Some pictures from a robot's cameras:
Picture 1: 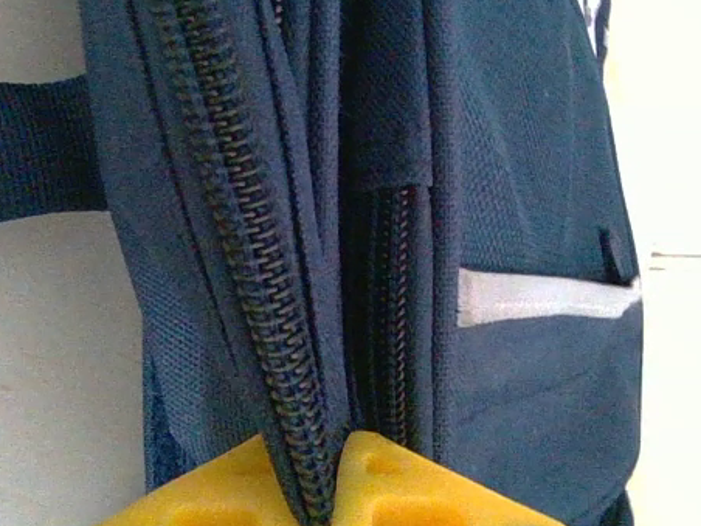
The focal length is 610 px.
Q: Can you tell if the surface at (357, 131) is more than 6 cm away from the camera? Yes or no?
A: Yes
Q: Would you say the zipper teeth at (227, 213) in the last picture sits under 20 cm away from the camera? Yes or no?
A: Yes
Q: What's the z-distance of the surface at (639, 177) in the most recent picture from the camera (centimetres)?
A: 67.9
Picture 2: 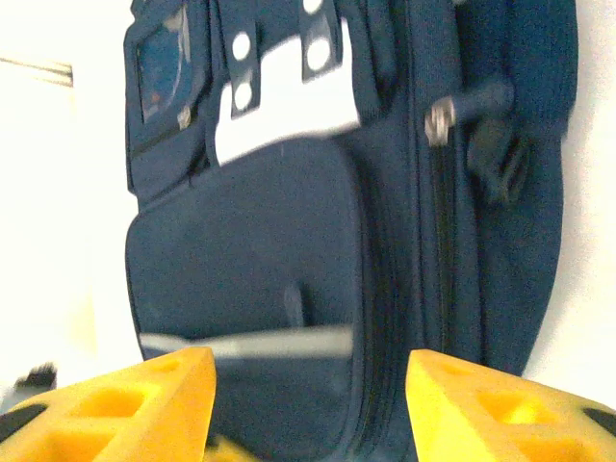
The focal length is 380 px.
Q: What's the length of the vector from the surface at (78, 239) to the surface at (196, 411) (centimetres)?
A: 73.2
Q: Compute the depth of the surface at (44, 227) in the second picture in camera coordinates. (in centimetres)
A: 65.8
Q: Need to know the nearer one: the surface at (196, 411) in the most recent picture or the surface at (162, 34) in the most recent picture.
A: surface at (196, 411) in the most recent picture
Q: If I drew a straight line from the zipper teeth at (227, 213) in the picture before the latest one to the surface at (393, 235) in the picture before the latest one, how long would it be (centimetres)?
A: 4.3
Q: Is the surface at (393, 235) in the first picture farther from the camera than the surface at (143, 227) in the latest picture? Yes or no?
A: No
